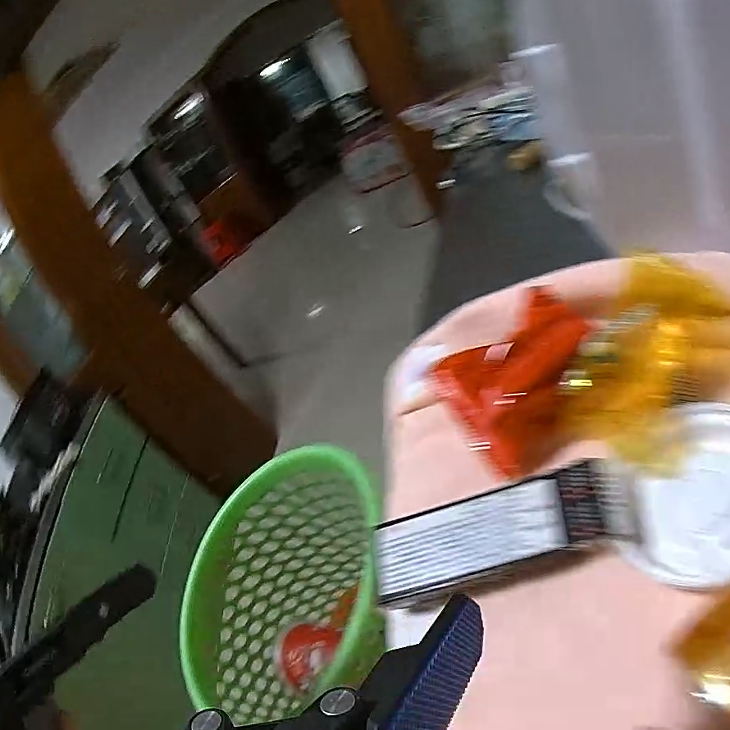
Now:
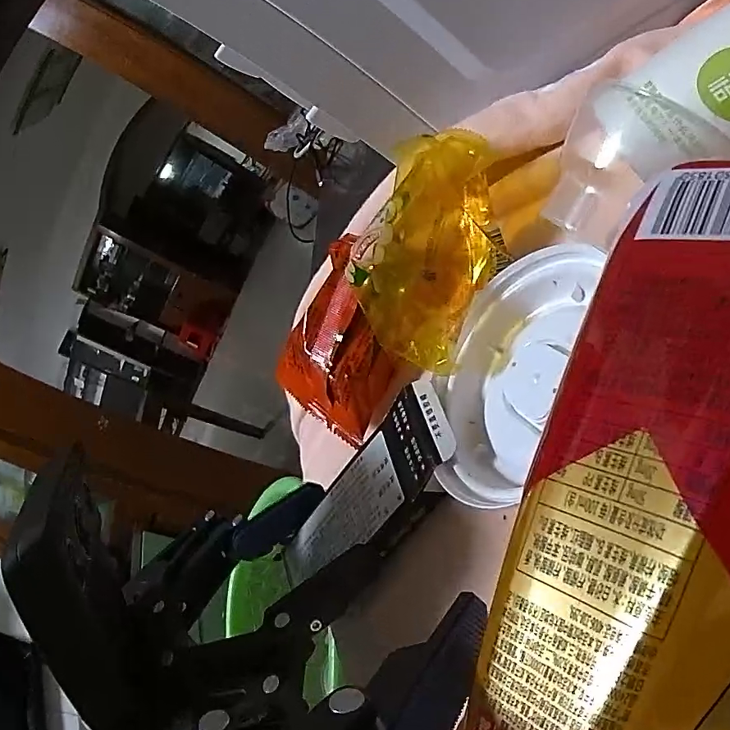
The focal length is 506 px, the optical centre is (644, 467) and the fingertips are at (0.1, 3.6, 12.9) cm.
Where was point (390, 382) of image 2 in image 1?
[543, 438]
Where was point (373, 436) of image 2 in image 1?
[532, 481]
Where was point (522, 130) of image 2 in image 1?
out of view
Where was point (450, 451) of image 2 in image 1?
[624, 528]
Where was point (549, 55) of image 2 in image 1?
out of view
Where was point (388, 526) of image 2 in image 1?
[530, 558]
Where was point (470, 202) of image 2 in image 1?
[665, 326]
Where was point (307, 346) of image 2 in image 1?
[482, 378]
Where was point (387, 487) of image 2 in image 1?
[541, 529]
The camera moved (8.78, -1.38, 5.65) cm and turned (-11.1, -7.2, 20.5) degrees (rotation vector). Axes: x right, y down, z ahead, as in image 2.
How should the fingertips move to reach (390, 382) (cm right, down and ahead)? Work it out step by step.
In image 1: (543, 438)
Lens distortion: too large to triangulate
Estimated depth ≈ 21.6 cm
Right of the camera ≈ -12.1 cm
Down from the camera ≈ -4.0 cm
Offset = (right, down, depth) − fingertips = (-12.1, -4.0, 21.6) − (0.1, 3.6, 12.9) = (-12.2, -7.6, 8.7) cm
Is that point where the fingertips would close? no
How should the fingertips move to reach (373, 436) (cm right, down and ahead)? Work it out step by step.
In image 1: (532, 481)
Lens distortion: too large to triangulate
Estimated depth ≈ 18.7 cm
Right of the camera ≈ -11.2 cm
Down from the camera ≈ -1.3 cm
Offset = (right, down, depth) − fingertips = (-11.2, -1.3, 18.7) − (0.1, 3.6, 12.9) = (-11.3, -4.9, 5.8) cm
Is that point where the fingertips would close? no
